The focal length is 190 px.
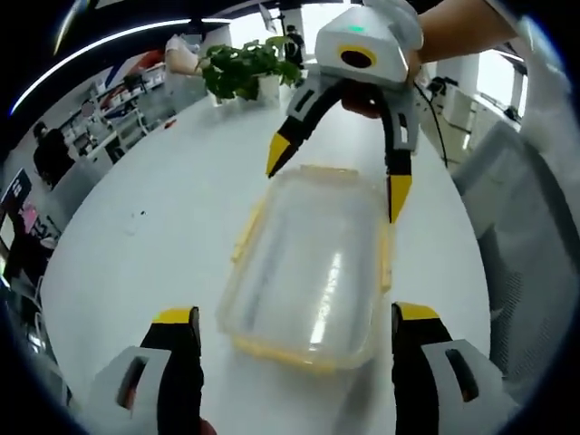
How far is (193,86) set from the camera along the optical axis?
1025mm

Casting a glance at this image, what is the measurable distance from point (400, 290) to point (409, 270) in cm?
2.8

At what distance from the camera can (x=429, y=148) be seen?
1.176 ft

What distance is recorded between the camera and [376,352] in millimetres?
136

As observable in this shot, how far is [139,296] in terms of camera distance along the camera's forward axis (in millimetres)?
187

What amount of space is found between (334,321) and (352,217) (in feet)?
0.439

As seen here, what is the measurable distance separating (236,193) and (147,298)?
0.214 meters

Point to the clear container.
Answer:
[314, 258]

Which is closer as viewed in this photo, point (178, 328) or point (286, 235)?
point (178, 328)

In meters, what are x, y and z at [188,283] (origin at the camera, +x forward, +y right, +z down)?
(0.202, -0.131, 0.080)

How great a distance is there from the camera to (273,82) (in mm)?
541

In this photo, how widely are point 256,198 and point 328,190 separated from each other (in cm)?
10.8

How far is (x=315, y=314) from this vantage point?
0.561ft

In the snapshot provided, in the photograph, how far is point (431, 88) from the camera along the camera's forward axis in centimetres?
237.0

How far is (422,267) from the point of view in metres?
0.187

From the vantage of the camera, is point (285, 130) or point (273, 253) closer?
point (285, 130)

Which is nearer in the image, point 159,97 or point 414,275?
point 414,275

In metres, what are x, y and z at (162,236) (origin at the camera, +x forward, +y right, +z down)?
(0.254, -0.211, 0.029)
